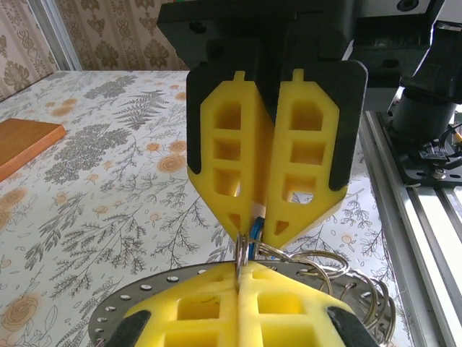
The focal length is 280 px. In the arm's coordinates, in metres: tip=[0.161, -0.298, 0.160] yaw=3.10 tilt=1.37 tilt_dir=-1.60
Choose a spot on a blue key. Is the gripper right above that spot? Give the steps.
Blue key: pixel (251, 249)
Where the gripper would land: below the picture
Error right in the picture ≈ 0.005 m
Error up in the picture ≈ 0.009 m
Picture right, in the arm's axes = (cos(yaw), sin(yaw)) = (cos(3.10), sin(3.10)) = (-0.999, 0.042)
Picture up, in the arm's axes = (-sin(yaw), cos(yaw)) = (-0.042, -0.999)
Move = error right × picture right + error up × picture up = 0.005 × (-0.999, 0.042) + 0.009 × (-0.042, -0.999) = (-0.005, -0.009) m
New position = tip + move = (0.161, -0.298) + (-0.005, -0.009) = (0.156, -0.307) m
Distance to move = √((-0.005)² + (-0.009)²) = 0.010 m
Lined up (within 0.02 m)? 0.010 < 0.02, so yes
